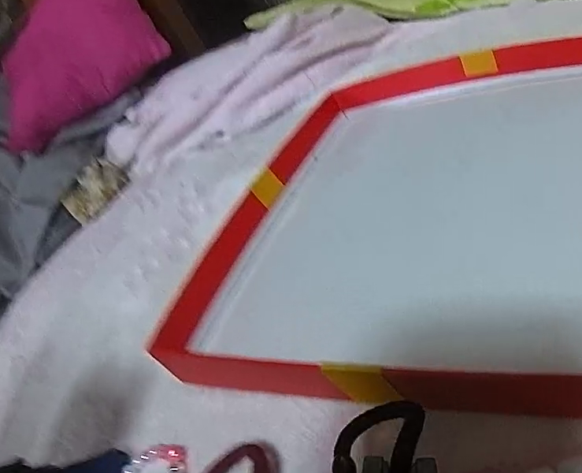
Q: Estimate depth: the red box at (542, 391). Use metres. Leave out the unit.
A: 0.124
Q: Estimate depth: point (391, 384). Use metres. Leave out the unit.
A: 0.156
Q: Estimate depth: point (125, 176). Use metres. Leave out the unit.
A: 0.764
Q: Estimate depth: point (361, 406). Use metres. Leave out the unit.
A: 0.181
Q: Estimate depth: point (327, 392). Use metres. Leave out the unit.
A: 0.187
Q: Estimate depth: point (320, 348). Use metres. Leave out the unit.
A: 0.212
